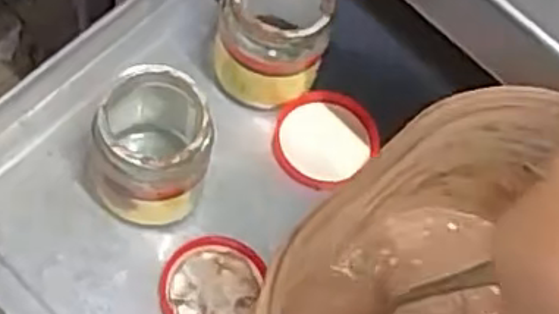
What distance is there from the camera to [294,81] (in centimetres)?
52.8

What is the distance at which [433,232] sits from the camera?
41.1cm

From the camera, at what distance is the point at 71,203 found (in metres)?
0.49

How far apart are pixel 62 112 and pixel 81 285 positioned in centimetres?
11.6

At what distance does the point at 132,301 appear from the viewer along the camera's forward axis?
0.48m

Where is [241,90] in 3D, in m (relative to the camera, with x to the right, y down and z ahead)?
(-0.025, -0.042, 0.517)

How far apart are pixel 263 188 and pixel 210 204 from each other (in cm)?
3.5

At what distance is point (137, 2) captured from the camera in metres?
0.55

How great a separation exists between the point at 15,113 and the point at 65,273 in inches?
4.31

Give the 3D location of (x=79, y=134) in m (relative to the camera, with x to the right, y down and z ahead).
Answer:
(-0.127, -0.014, 0.513)

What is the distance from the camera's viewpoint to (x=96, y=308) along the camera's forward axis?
1.544 ft

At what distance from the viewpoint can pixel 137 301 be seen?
47.6cm

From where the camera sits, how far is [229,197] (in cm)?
52.3

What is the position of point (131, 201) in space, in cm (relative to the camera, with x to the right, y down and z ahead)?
(-8.3, 2.5, 45.6)

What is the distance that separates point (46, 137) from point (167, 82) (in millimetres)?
108

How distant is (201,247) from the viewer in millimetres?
486

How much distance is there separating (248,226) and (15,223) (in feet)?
0.47
